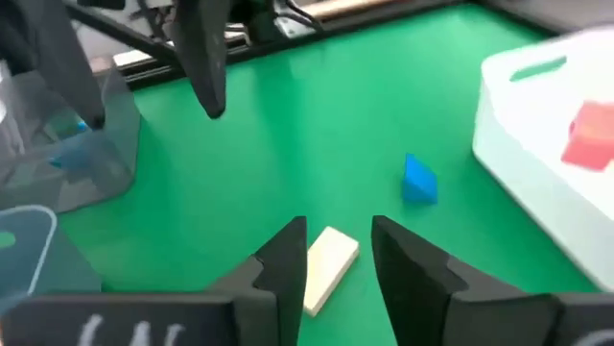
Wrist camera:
Suppose a straight sweep across the picture passes the tan block at <326, 264> and then the blue block at <420, 181>. Does it end on the right or left side?
[A] right
[B] left
Answer: A
Suppose the image is mirrored across its horizontal midline. Is the blue block at <420, 181> then left or right of centre?
[A] right
[B] left
Answer: A
Discarding the one that sits higher in the picture, which of the blue block at <420, 181> or the tan block at <326, 264> is kept?
[A] the tan block
[B] the blue block
Answer: A
